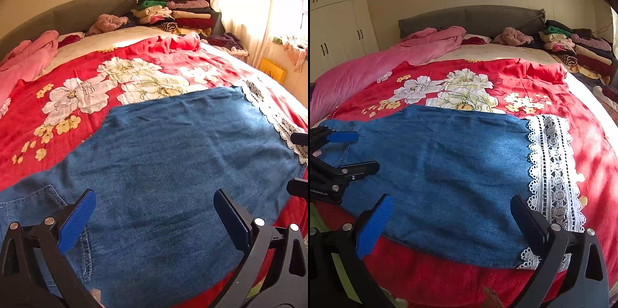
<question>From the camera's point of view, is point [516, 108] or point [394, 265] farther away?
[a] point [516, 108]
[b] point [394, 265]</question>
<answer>a</answer>
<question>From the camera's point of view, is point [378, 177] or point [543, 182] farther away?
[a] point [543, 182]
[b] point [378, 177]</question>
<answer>b</answer>
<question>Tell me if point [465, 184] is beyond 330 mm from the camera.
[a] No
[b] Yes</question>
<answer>a</answer>
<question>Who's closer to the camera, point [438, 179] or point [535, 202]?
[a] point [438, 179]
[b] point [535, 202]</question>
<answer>b</answer>
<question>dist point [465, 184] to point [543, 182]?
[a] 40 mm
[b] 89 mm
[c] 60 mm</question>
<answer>b</answer>
